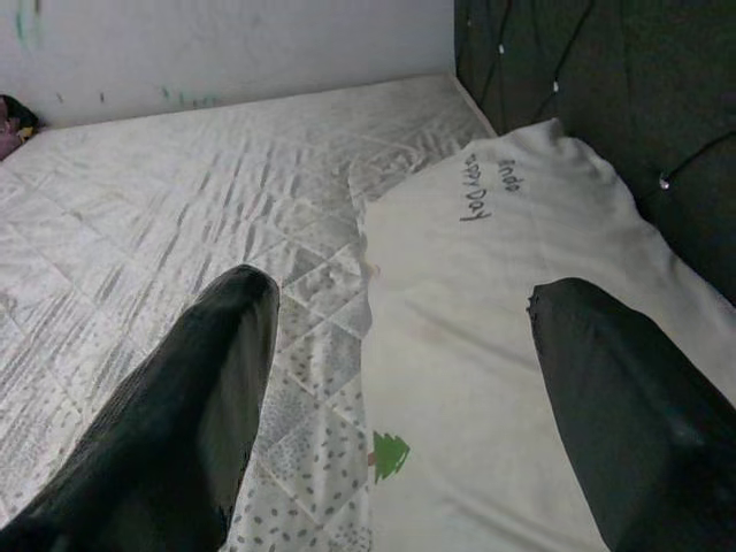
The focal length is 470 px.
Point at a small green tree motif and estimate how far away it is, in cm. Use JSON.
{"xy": [389, 453], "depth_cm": 38.0}
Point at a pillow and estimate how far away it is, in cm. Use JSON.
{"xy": [522, 212], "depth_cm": 46.7}
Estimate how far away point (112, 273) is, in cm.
78.6
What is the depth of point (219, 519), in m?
0.071
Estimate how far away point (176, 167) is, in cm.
107.8
